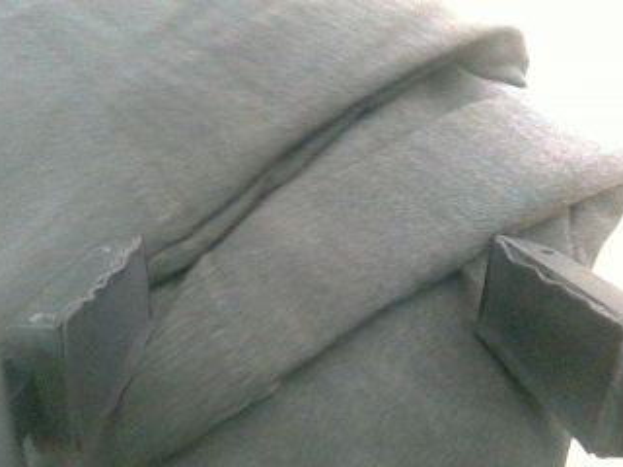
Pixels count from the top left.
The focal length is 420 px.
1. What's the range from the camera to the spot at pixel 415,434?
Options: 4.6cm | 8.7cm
8.7cm
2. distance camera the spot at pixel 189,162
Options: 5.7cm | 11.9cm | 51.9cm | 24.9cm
11.9cm
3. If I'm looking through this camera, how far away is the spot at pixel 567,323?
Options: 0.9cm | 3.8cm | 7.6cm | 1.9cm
7.6cm
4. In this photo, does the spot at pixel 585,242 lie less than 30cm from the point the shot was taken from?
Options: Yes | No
Yes
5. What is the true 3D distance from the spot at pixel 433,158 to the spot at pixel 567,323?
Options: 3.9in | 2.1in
2.1in
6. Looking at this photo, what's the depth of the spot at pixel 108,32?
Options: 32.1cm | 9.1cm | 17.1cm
17.1cm
